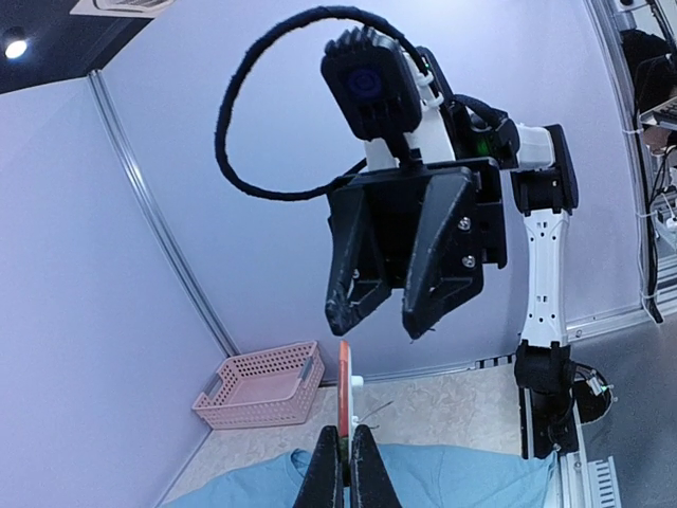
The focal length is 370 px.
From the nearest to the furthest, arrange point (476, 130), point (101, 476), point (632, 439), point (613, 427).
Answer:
point (476, 130) → point (632, 439) → point (613, 427) → point (101, 476)

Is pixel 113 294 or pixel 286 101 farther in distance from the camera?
pixel 113 294

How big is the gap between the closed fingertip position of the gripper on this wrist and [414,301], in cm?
6.3

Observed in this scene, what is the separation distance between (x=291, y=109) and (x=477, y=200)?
1.810 feet

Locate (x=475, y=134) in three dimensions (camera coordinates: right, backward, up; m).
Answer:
(0.109, -0.275, 0.096)

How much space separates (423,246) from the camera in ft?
0.501

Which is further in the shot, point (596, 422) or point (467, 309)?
point (467, 309)

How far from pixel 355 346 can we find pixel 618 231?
61.9cm

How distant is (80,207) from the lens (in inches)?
27.01

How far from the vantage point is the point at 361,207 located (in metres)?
0.184

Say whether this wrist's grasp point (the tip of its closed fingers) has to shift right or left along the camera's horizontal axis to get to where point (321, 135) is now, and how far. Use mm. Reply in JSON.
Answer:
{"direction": "left", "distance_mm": 35}

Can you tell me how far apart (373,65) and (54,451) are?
79.3 cm

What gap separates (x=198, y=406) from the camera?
812 mm

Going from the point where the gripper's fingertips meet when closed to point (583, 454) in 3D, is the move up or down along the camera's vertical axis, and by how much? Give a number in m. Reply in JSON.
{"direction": "down", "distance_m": 0.236}

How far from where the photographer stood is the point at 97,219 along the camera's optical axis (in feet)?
2.370

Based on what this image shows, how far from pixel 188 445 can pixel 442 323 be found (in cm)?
66.1

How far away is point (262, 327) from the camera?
927 millimetres

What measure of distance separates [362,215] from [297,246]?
610 millimetres

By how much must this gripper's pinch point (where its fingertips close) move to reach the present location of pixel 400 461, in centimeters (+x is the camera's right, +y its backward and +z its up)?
(10.0, -45.9, -29.4)

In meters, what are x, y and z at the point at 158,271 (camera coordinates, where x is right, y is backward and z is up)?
(-0.448, -0.852, -0.041)

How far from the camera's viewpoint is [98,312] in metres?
0.679

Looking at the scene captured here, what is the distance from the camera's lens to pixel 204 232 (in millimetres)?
849

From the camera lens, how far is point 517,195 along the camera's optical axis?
0.460 m

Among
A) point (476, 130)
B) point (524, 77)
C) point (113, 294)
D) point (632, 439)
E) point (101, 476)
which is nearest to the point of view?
point (476, 130)

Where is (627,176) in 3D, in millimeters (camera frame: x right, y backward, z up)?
(506, -511, 138)

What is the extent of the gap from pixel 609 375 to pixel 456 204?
573 millimetres
